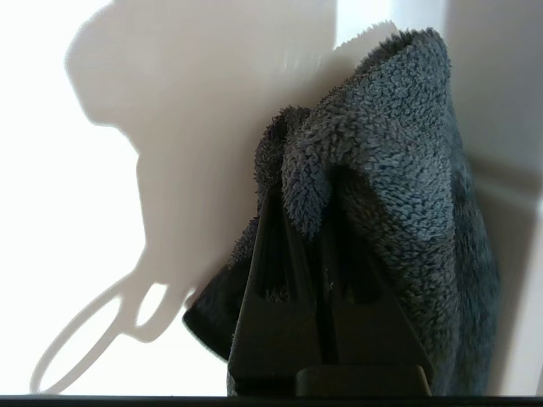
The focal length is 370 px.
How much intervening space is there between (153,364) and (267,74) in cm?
13.8

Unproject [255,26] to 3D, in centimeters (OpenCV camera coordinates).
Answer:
(-0.6, -7.0, 14.4)

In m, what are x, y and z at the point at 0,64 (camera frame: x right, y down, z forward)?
(-0.098, -0.050, 0.131)

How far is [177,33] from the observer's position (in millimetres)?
139

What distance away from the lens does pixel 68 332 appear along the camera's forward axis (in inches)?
6.12

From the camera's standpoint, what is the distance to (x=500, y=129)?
0.422 ft

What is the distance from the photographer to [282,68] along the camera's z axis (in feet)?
0.49

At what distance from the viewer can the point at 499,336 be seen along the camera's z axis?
134mm

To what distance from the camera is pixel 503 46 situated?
0.414 feet

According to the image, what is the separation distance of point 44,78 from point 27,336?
10.6 cm

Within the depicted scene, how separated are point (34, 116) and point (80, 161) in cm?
2.3

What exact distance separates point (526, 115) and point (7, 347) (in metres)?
0.22

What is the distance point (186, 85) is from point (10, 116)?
0.07m

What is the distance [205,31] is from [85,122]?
0.190 feet

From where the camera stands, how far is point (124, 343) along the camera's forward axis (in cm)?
16.1

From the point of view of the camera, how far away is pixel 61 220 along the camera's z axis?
14.6 centimetres

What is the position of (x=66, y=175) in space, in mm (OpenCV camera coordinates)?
(-81, -11, 143)

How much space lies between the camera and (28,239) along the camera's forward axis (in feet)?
0.48
